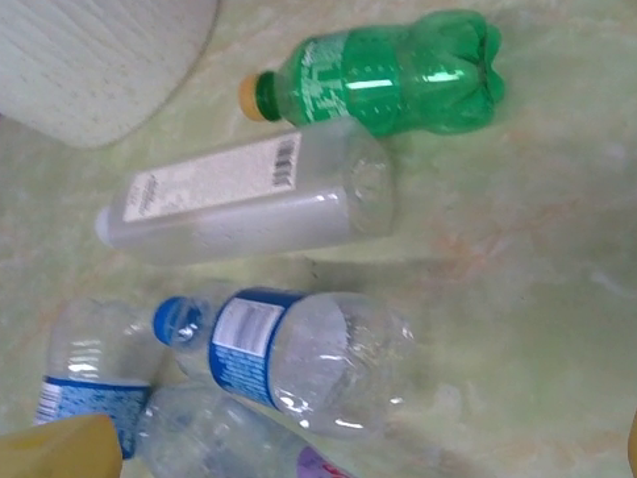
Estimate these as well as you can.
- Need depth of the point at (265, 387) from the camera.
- 22.7 cm
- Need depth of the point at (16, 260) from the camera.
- 48.6 cm
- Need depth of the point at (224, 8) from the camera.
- 45.9 cm
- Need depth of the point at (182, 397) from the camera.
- 25.9 cm
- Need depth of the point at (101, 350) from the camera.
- 30.1 cm
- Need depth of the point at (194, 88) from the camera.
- 43.7 cm
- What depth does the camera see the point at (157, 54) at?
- 42.0 cm
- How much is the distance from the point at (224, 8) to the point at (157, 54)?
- 8.2 cm
